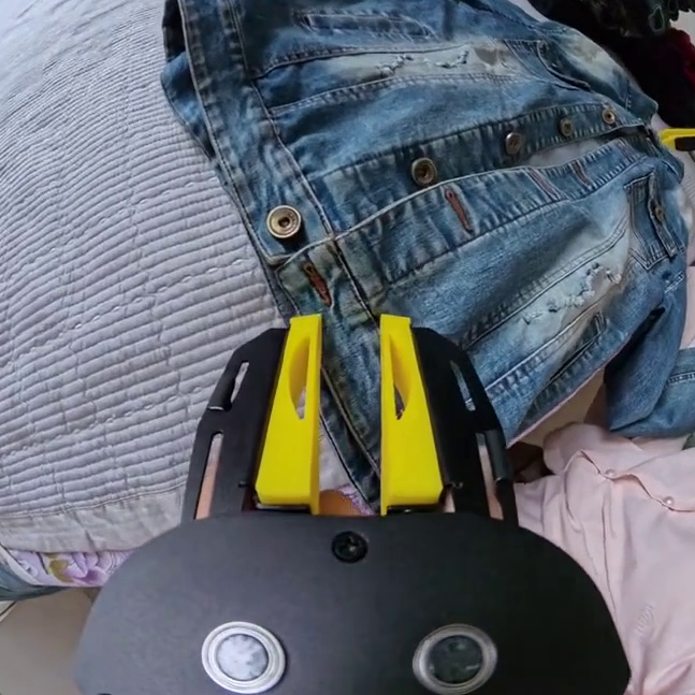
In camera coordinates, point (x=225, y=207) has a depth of 18.5 centimeters.
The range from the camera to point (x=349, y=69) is 17.7 centimeters.
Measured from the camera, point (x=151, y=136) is 17.4 centimeters away.
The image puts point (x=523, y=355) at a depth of 19.3 centimeters.
